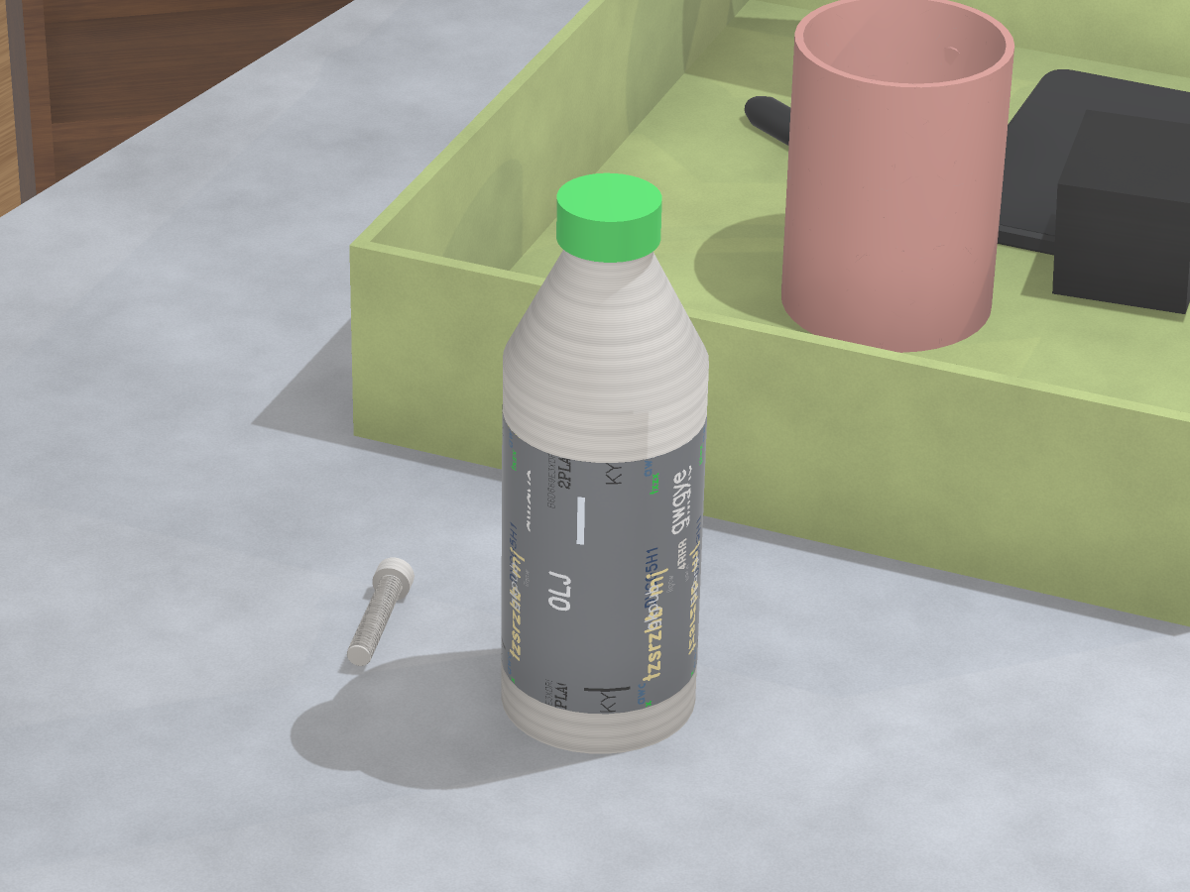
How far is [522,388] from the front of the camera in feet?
3.31

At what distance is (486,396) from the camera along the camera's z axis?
118.6 centimetres

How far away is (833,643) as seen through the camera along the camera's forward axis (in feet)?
3.65

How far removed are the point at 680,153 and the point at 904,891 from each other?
46.5cm

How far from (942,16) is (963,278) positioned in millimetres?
97

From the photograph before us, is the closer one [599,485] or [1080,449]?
[599,485]

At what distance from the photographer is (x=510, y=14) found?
59.67 inches

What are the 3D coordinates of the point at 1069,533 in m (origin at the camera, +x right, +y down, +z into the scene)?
(0.152, 0.028, 1.125)

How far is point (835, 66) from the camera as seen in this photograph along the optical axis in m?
1.28

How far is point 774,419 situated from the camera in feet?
3.76

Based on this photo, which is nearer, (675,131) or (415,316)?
(415,316)

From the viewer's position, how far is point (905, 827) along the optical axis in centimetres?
103.3

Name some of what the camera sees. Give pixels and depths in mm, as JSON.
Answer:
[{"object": "bolt", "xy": [380, 608], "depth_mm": 1108}]

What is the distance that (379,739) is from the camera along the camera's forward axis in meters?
1.06

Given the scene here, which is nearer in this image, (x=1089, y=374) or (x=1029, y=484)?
(x=1029, y=484)

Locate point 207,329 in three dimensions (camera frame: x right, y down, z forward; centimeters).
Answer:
(-14.1, -4.3, 127.7)

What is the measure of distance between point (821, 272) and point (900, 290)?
3.0 centimetres

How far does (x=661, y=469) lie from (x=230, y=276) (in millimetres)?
344
